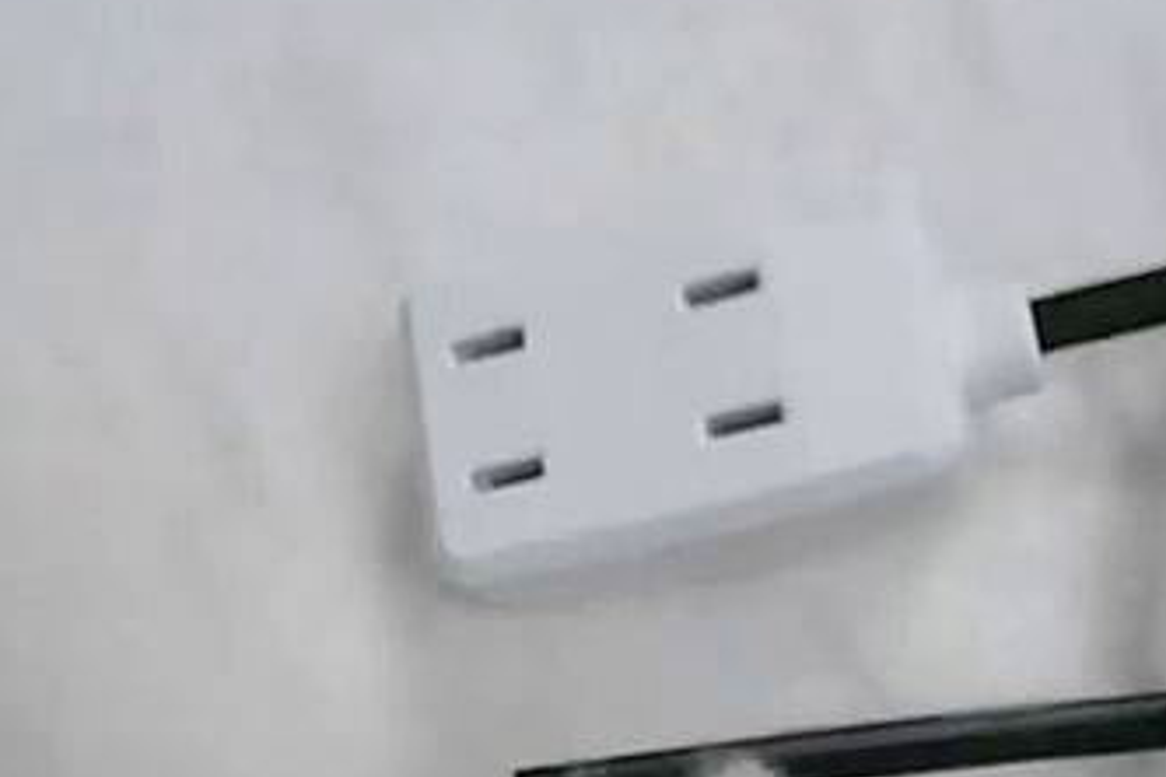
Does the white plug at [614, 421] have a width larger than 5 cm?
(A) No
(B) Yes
(A)
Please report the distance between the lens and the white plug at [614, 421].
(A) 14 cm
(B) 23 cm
(A)
